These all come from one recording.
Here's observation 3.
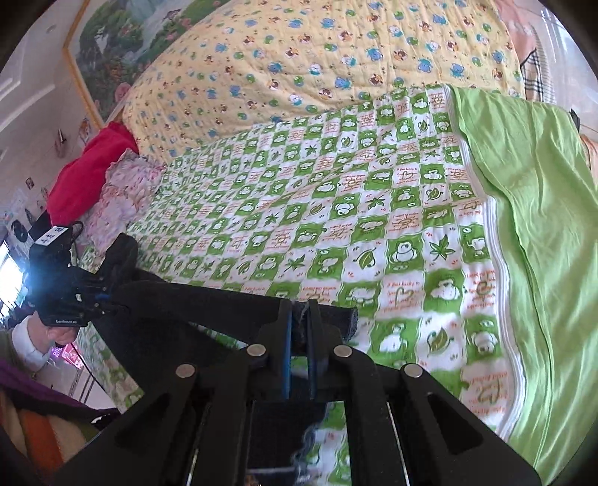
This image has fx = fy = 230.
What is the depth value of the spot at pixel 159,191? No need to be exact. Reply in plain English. Roughly 702 millimetres from the viewpoint.
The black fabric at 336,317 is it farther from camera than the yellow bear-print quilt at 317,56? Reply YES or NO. NO
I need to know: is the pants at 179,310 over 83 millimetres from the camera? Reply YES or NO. YES
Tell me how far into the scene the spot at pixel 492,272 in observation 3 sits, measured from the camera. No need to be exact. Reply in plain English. Somewhere near 153 millimetres.
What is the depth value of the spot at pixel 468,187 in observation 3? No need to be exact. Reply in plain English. It's about 232 millimetres away.
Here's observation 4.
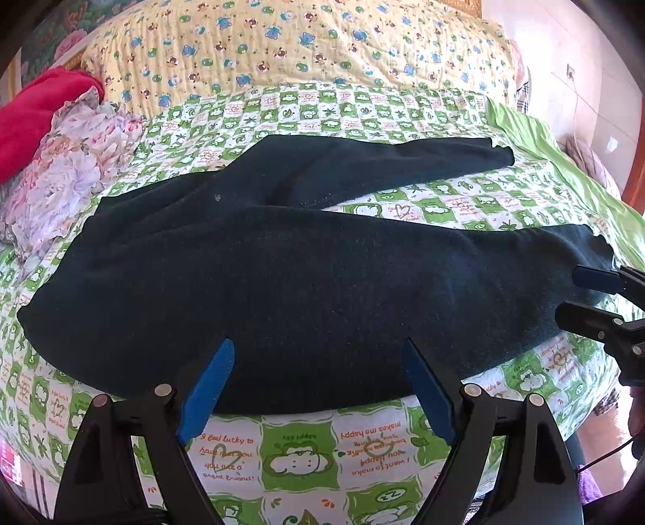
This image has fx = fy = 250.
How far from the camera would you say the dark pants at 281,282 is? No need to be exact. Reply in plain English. That's 165 millimetres.
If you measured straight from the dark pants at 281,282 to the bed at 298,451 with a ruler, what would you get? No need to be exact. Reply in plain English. Around 106 millimetres.
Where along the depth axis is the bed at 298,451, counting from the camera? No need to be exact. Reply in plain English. 105 millimetres or so.
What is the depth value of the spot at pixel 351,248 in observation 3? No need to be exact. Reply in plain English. It's roughly 250 millimetres from the lens.
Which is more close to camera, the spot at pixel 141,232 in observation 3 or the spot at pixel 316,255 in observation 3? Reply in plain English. the spot at pixel 316,255 in observation 3
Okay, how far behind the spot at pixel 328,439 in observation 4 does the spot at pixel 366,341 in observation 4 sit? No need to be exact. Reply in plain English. 29 millimetres, approximately.
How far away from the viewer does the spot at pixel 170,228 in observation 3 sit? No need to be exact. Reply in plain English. 497 millimetres, roughly.
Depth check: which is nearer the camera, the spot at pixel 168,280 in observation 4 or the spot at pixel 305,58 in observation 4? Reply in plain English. The spot at pixel 168,280 in observation 4 is closest.
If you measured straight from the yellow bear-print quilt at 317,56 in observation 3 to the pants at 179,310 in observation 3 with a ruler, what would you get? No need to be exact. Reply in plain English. roughly 549 millimetres
